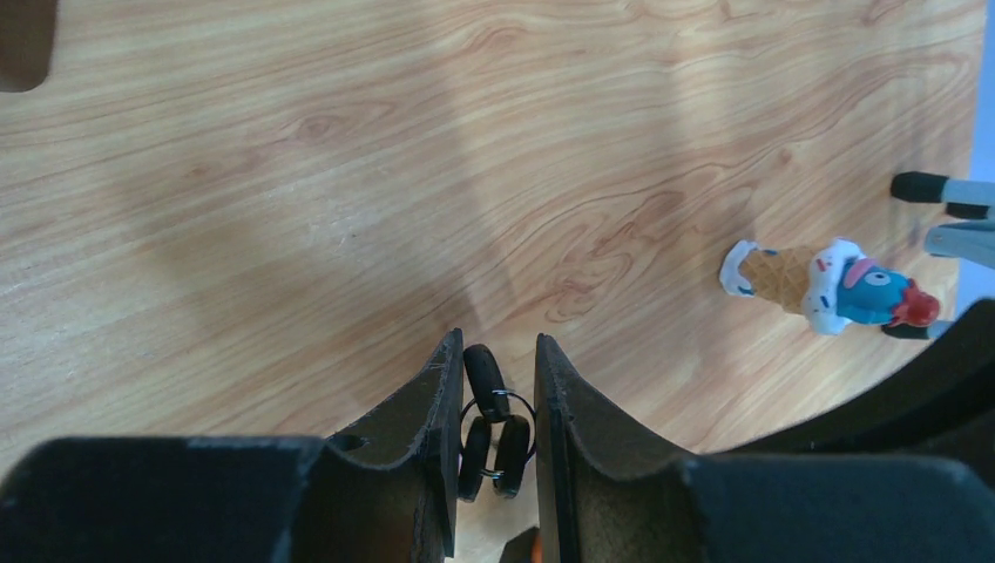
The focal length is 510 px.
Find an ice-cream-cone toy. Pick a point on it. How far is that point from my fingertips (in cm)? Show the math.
Where the fingertips would meet: at (501, 345), depth ≈ 14.9 cm
Ice-cream-cone toy: at (831, 286), depth ≈ 19.7 cm
Ahead = object depth - fingertip depth = 19.7 - 14.9 = 4.8 cm
Right of the fingertips ≈ 12.9 cm
Down from the fingertips ≈ -1.7 cm
Straight-line distance = sqrt(ahead^2 + right^2 + down^2) = sqrt(4.8^2 + 12.9^2 + (-1.7)^2) = 13.9 cm
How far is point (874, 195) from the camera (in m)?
0.317
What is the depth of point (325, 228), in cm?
13.5
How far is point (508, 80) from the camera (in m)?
0.157
